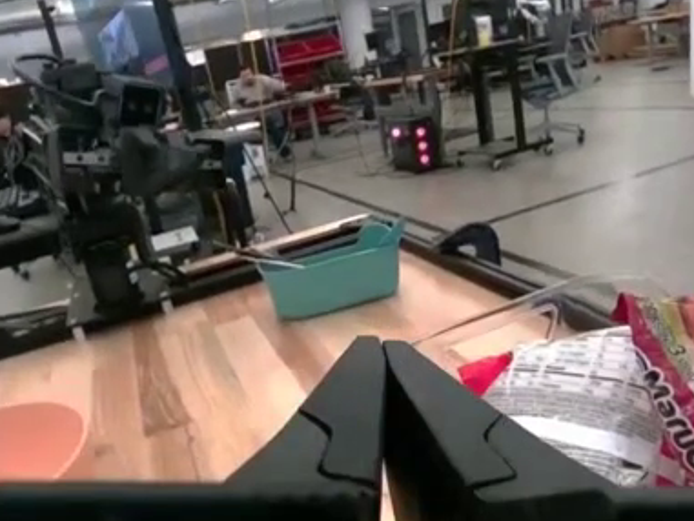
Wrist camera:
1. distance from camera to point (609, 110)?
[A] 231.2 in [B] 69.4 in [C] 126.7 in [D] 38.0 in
[A] 231.2 in
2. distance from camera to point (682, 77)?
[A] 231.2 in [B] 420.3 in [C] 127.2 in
[A] 231.2 in
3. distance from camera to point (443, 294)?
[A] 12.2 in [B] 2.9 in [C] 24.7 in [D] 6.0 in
[C] 24.7 in
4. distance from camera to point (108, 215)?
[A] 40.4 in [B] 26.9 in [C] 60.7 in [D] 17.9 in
[B] 26.9 in
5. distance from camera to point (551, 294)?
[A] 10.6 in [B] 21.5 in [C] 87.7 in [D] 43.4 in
[B] 21.5 in
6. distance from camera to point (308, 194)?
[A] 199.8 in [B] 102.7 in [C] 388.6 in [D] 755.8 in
[A] 199.8 in
